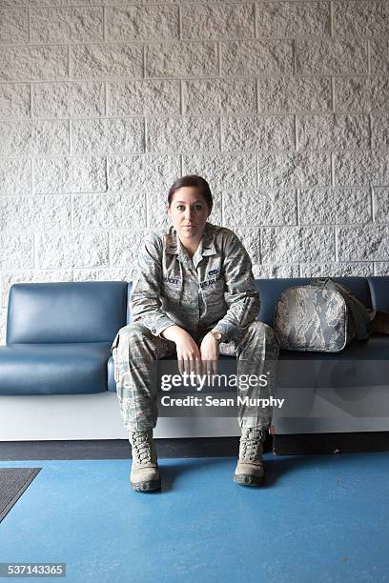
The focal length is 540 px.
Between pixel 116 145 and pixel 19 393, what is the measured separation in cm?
150

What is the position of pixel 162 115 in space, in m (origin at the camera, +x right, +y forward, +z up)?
(-0.17, 2.90, 0.95)

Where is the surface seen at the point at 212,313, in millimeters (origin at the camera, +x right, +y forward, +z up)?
(69, 2100, -88)

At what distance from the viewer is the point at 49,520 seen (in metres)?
1.52

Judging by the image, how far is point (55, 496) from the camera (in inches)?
66.9

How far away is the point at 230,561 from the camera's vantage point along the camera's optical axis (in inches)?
50.4

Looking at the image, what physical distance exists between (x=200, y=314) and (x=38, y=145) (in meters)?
1.48

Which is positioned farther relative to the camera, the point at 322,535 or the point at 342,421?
the point at 342,421

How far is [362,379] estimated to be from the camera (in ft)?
6.48

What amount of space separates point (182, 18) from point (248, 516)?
253 centimetres

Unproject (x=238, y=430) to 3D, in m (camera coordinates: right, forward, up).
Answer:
(0.17, 2.05, -0.53)

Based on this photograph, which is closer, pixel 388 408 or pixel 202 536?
pixel 202 536

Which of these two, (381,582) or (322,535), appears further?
(322,535)

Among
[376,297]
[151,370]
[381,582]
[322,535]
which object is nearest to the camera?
[381,582]

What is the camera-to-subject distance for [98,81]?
9.51 feet

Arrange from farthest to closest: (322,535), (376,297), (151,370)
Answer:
(376,297) > (151,370) > (322,535)

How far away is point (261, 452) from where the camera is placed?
6.13 ft

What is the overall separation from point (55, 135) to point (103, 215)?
19.8 inches

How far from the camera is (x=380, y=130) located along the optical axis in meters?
2.89

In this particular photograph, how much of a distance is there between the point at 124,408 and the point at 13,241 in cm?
145

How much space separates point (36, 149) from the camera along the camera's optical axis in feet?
9.52

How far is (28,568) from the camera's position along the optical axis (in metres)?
1.26

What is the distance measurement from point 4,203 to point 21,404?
1300 mm
